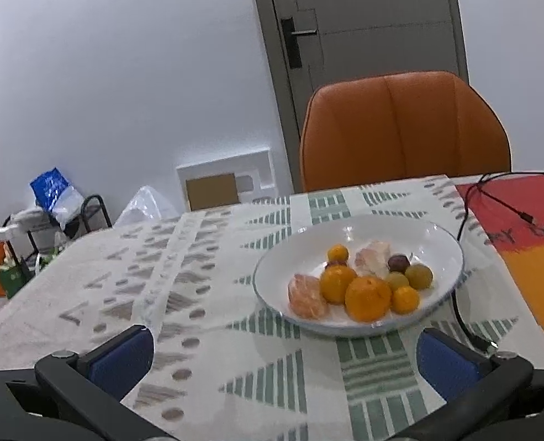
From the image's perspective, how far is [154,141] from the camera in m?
1.93

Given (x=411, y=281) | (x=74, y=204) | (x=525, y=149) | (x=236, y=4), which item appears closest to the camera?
(x=411, y=281)

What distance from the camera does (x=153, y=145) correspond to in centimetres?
193.4

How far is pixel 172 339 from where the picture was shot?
1.293 feet

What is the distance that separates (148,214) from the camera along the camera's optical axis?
1.83 meters

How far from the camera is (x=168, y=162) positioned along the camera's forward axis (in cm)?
196.2

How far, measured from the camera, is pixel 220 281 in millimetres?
479

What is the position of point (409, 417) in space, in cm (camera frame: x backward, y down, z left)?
(-25.2, 13.7, -9.5)

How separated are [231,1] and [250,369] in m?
1.71

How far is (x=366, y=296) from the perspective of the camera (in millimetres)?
342

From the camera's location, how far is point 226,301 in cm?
43.8

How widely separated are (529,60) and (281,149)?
3.776 feet

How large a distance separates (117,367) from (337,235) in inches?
15.26

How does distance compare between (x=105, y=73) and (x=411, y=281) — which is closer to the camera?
(x=411, y=281)

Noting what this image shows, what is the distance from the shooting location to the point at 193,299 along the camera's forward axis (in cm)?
45.5

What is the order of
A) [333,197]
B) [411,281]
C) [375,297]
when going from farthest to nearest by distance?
[333,197]
[411,281]
[375,297]

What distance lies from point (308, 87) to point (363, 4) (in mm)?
458

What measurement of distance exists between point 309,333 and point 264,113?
158.2 centimetres

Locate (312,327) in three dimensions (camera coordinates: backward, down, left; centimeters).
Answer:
(-32.9, 8.8, -3.3)

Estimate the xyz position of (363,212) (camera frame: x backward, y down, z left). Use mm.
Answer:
(-573, -12, -128)

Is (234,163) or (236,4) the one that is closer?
(236,4)

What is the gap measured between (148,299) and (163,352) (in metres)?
0.10

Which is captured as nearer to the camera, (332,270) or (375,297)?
(375,297)
